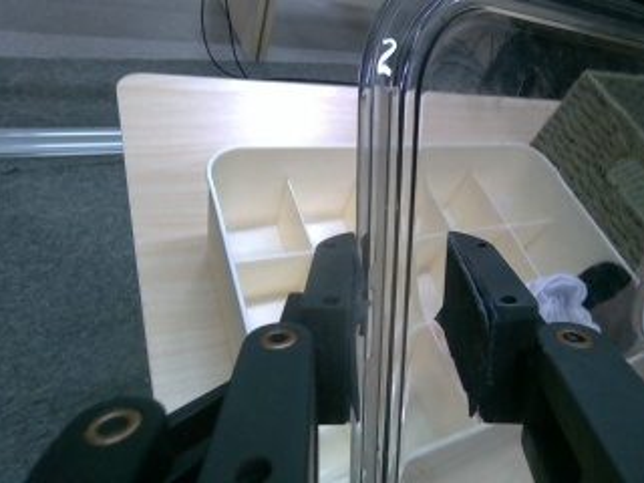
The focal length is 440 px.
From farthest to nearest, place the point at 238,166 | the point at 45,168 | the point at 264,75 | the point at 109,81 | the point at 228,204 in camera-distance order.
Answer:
the point at 264,75
the point at 109,81
the point at 45,168
the point at 228,204
the point at 238,166

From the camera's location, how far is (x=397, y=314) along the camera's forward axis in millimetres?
88

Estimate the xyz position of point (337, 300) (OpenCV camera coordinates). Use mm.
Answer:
(3, 11, 79)

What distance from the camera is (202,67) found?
1464 millimetres

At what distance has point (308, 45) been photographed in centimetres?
176.3

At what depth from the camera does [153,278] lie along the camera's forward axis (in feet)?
0.97

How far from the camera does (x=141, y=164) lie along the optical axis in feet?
1.14

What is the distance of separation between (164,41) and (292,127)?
129.6 centimetres

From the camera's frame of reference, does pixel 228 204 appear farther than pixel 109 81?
No

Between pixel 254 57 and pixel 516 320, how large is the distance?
66.12 inches

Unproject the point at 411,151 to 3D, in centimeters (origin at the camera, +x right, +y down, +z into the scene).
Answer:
(1.6, -1.6, 7.9)

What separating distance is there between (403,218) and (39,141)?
4.065 feet

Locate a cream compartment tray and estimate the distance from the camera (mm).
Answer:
[236, 172], 289 mm

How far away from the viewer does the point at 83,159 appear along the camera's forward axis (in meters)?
1.11

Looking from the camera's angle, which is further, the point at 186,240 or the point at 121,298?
the point at 121,298

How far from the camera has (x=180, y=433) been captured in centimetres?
6.5

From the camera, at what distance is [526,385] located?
71mm

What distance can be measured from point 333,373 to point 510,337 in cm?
3.1
